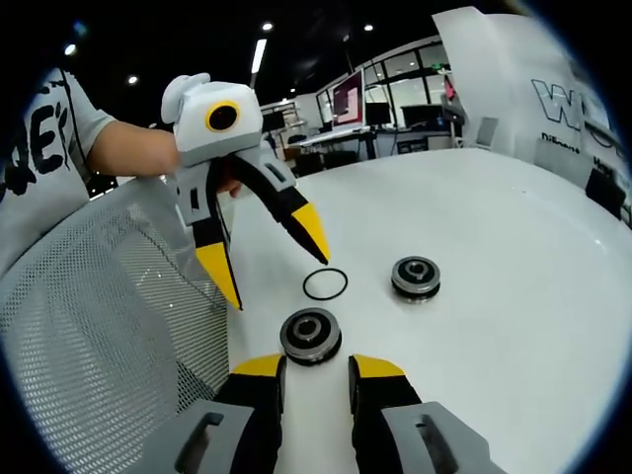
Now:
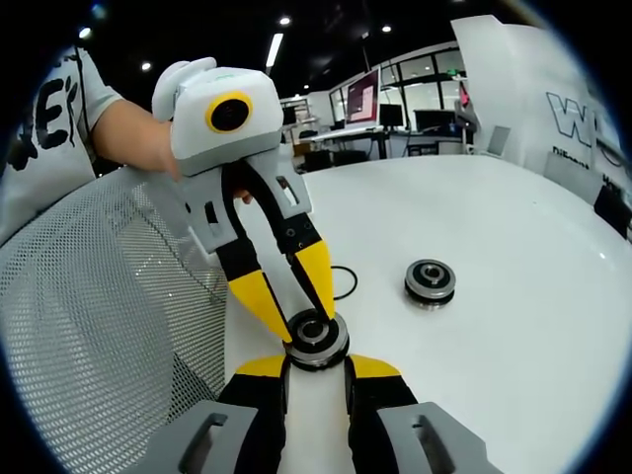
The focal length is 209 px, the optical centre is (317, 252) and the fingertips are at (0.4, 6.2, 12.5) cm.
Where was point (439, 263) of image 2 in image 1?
[424, 259]
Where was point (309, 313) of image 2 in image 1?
[303, 312]
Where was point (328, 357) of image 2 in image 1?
[322, 352]
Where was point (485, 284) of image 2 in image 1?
[471, 277]
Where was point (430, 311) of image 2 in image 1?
[417, 305]
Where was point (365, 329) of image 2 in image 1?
[357, 326]
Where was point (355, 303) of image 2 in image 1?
[346, 302]
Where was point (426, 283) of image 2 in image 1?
[411, 280]
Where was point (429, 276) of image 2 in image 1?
[413, 273]
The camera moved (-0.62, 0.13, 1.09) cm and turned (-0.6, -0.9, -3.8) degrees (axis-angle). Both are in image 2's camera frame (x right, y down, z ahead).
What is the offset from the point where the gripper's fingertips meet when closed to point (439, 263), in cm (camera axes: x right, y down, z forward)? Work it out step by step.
In image 1: (424, 259)
Lens distortion: too large to triangulate
Depth by eye ≈ 15.2 cm
Right of the camera ≈ 10.1 cm
Down from the camera ≈ 0.9 cm
Offset = (right, down, depth) - fingertips = (10.1, 0.9, 15.2) - (0.4, 6.2, 12.5) = (9.7, -5.3, 2.7) cm
Is that point where the fingertips would close? no
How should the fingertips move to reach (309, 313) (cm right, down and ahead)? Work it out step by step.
In image 1: (303, 312)
Lens distortion: small
With the camera's turn undone = (303, 312) rotated by (0.6, 0.9, 3.8) degrees = (302, 309)
Parallax in x = 302 - 309 = -7 px, too small to triangulate
Depth by eye ≈ 13.6 cm
Right of the camera = (x - centre x) * depth / focal length = (309 - 317) * 13.6 / 209 = -0.5 cm
Down from the camera = (y - centre y) * depth / focal length = (313 - 252) * 13.6 / 209 = 4.0 cm
Offset = (right, down, depth) - fingertips = (-0.5, 4.0, 13.6) - (0.4, 6.2, 12.5) = (-0.9, -2.2, 1.1) cm
Is that point where the fingertips would close? no
